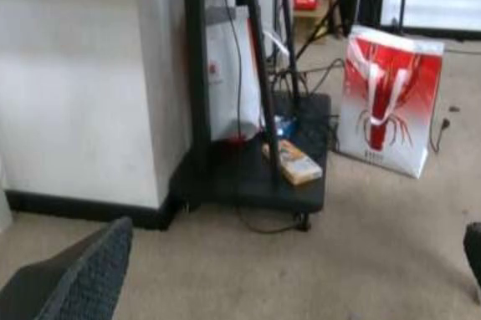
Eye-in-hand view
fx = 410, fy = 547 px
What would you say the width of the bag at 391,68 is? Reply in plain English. The bag at 391,68 has a width of 0.27 meters.
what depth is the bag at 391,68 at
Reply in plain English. The camera sees the bag at 391,68 at a depth of 1.21 meters.
